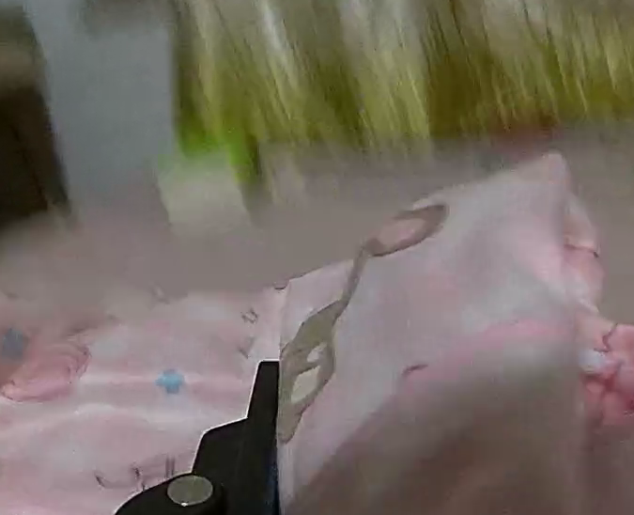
Q: Compare point (36, 138) with point (595, 185): which one is closer to the camera?
A: point (595, 185)
Q: I need the actual distance from point (595, 185) to point (521, 53), not the on-screen one. (Unit: cm)
A: 23.0
Q: What's the camera depth reading for point (12, 117)? (Unit: cm)
A: 102.9
Q: What's the z-distance of point (495, 90) from the camera? (Unit: cm)
A: 70.7
